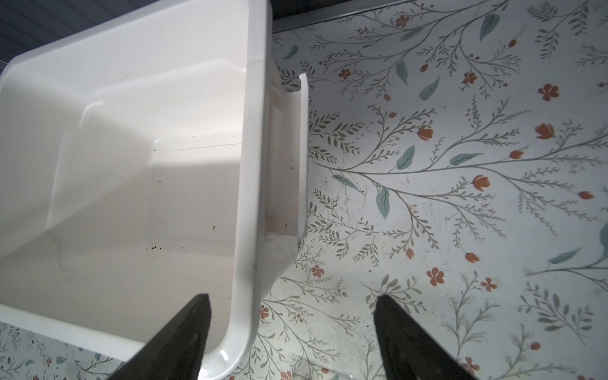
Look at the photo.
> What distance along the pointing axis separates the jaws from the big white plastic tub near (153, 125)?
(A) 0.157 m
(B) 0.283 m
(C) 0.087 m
B
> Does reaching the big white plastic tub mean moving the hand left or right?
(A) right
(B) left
B
